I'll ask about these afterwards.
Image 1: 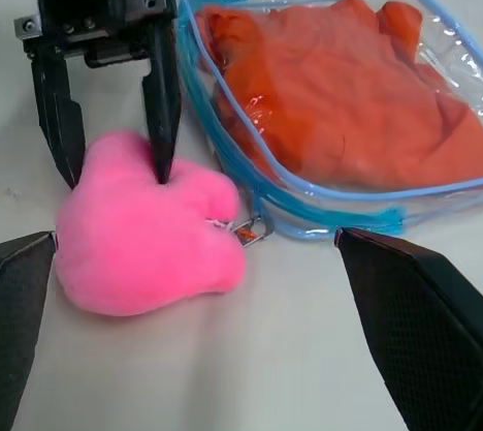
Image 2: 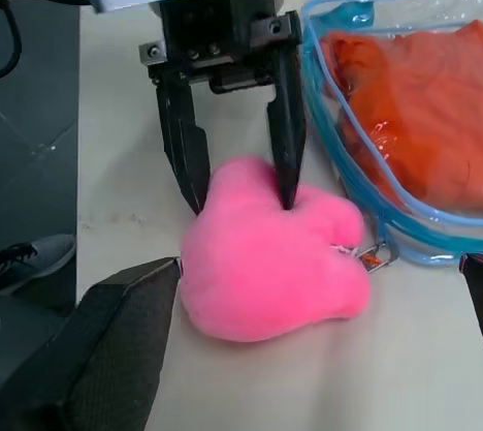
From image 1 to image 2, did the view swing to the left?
Yes
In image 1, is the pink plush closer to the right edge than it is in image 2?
No
